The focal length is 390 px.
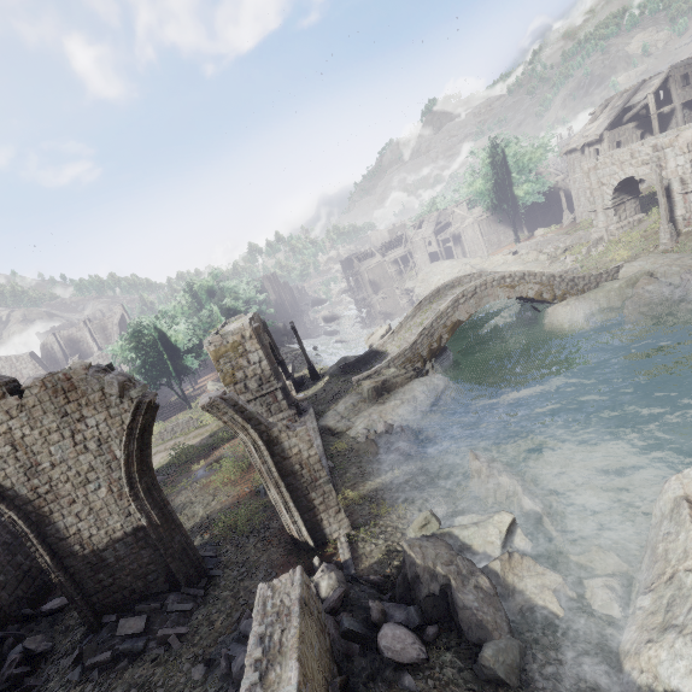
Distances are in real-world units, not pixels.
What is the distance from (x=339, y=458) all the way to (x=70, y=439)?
33.9 ft

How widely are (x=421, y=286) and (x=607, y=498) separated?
159 ft

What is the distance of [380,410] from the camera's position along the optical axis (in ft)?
66.8

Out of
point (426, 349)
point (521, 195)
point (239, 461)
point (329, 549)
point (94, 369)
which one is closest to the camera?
point (94, 369)

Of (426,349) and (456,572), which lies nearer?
(456,572)

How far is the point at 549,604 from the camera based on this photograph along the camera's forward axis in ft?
27.2

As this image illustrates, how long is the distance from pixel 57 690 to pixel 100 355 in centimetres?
4512

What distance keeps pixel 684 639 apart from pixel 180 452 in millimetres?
22086

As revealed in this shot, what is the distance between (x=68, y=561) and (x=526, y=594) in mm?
11269

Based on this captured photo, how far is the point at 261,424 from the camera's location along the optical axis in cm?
1046

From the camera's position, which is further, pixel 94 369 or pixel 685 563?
pixel 94 369

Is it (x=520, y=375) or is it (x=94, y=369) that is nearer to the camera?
(x=94, y=369)

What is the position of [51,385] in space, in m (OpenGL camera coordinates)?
(-7.05, -0.94, -9.01)

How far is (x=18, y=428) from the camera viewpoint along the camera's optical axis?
8987 mm

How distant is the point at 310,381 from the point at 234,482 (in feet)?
44.3

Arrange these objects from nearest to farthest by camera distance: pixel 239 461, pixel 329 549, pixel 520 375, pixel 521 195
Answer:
pixel 329 549
pixel 239 461
pixel 520 375
pixel 521 195

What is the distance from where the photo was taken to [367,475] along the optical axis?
49.7 ft

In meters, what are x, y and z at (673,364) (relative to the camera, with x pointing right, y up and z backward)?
(14.31, -0.84, -17.33)

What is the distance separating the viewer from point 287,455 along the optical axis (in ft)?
35.4

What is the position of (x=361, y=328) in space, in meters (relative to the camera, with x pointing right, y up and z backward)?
(2.10, 2.47, -55.83)

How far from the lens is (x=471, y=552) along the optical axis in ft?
33.5

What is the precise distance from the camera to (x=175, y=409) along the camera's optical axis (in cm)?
3675

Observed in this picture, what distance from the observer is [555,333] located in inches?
983
